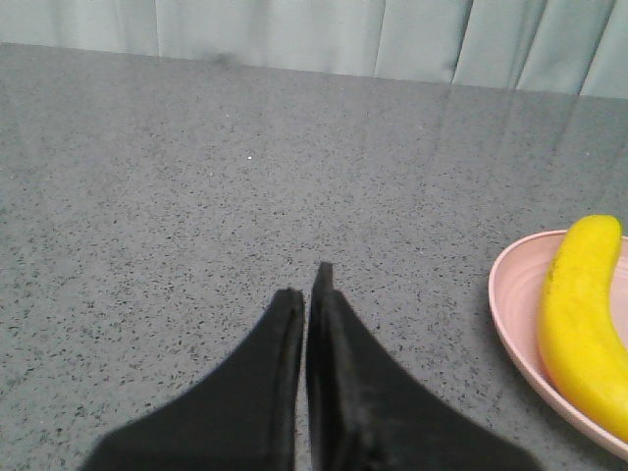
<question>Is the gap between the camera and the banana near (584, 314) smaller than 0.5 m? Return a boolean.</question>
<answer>true</answer>
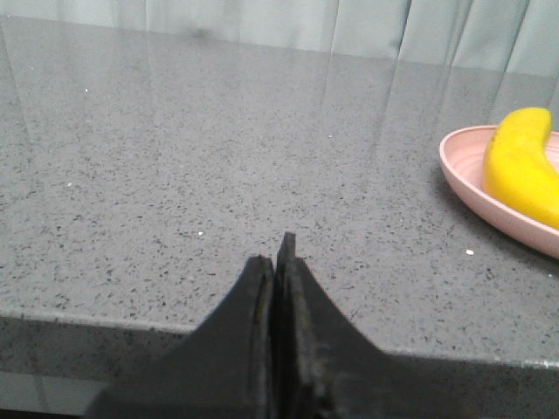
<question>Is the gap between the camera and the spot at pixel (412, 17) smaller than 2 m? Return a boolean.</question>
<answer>true</answer>
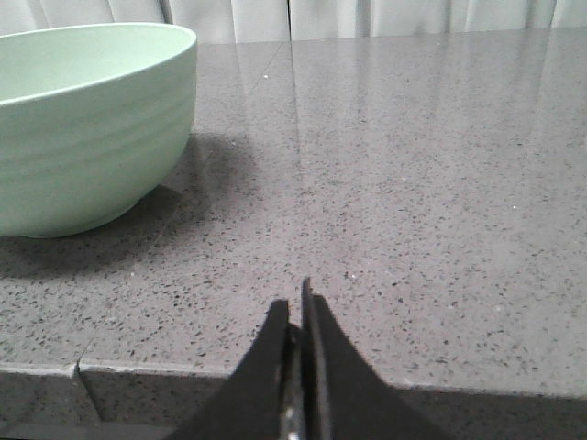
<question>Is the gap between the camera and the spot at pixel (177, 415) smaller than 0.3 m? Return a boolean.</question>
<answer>true</answer>
